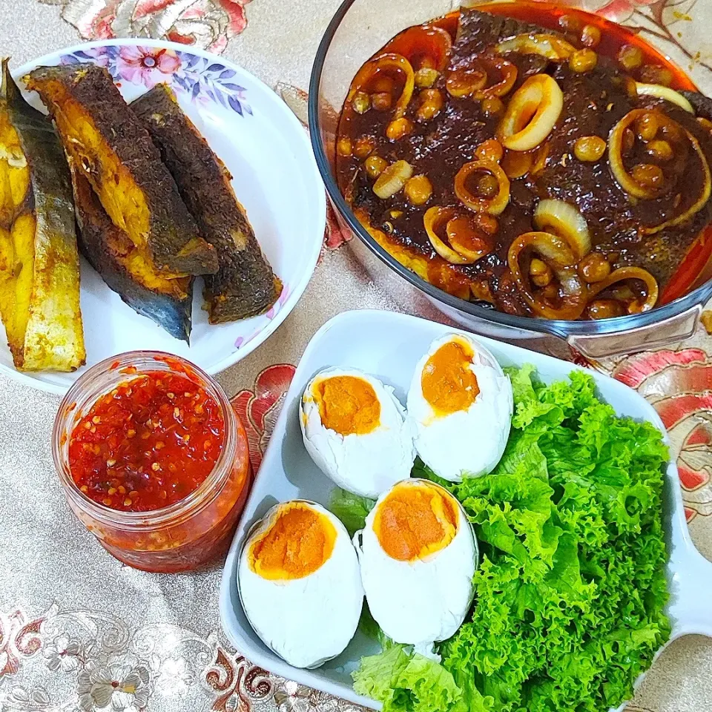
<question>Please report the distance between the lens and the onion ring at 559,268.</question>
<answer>48.9cm</answer>
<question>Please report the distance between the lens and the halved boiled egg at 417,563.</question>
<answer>43.6cm</answer>
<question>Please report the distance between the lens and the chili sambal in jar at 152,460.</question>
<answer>43.8cm</answer>
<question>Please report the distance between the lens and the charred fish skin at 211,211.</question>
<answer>49.5cm</answer>
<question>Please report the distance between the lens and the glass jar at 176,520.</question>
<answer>42.8cm</answer>
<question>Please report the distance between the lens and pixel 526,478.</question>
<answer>45.4cm</answer>
